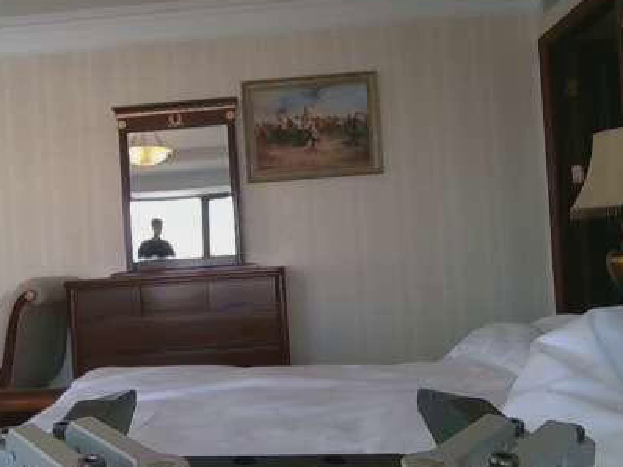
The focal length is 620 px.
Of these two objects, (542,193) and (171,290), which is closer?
(171,290)

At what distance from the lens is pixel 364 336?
12.063 ft

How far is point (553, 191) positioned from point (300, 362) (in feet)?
5.67

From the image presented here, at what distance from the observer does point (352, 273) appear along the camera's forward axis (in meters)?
3.69

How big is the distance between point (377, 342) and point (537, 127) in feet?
5.11

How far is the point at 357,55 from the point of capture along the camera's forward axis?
3745mm

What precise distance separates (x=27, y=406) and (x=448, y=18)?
10.430 feet

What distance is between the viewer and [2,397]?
5.481ft

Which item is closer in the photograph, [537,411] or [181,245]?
[537,411]

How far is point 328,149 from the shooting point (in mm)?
3707

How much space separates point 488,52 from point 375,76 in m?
0.67

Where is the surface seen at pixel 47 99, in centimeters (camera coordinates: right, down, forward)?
(-160.7, -81.9, 364.9)

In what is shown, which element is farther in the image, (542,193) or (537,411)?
(542,193)

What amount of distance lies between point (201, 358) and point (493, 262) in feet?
5.85

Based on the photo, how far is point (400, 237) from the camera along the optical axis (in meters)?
3.71

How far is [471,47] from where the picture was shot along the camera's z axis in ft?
12.38

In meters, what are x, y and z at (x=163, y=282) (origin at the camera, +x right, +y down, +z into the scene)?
(-0.772, 0.260, 3.162)

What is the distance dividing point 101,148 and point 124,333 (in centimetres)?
119.7

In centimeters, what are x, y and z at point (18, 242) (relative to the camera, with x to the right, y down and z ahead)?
(-179.1, 5.2, 360.3)

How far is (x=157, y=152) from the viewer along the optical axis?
3623 millimetres

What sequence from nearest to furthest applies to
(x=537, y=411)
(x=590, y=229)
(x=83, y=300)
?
(x=537, y=411), (x=83, y=300), (x=590, y=229)

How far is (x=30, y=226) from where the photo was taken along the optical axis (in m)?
3.61

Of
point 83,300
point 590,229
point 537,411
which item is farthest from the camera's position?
point 590,229
